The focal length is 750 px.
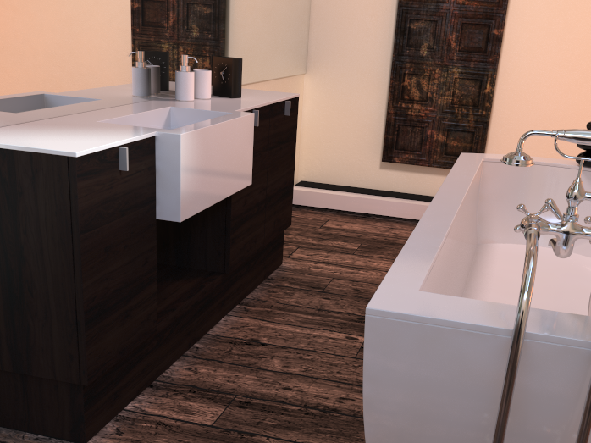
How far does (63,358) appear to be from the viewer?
81.4 inches

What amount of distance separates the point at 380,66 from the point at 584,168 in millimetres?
1864

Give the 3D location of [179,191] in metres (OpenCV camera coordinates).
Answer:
(-0.35, -0.09, 2.27)

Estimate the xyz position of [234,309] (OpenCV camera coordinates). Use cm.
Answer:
(-26, 37, 319)

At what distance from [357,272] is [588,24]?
2.09m

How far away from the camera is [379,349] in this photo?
153 cm

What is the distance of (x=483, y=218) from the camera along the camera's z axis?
3.33 metres

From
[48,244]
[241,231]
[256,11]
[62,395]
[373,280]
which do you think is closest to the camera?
[48,244]

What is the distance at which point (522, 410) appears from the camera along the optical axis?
1510 mm

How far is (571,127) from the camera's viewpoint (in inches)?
178

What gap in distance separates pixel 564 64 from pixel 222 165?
2755mm

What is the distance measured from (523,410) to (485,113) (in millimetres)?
3348

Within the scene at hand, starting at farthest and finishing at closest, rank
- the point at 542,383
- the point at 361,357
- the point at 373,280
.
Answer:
the point at 373,280 → the point at 361,357 → the point at 542,383

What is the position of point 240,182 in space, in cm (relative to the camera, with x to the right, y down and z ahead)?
(-20, -14, 276)

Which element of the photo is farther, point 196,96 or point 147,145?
point 196,96

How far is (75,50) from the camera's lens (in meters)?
2.45

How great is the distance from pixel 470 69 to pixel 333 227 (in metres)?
1.28

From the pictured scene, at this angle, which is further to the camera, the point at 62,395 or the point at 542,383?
the point at 62,395

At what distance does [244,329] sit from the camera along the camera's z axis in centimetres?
299

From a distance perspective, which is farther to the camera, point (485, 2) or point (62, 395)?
point (485, 2)

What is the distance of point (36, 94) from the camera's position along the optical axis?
2290 millimetres

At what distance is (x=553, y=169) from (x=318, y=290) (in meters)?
1.19

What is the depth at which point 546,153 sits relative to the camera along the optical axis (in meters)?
4.61
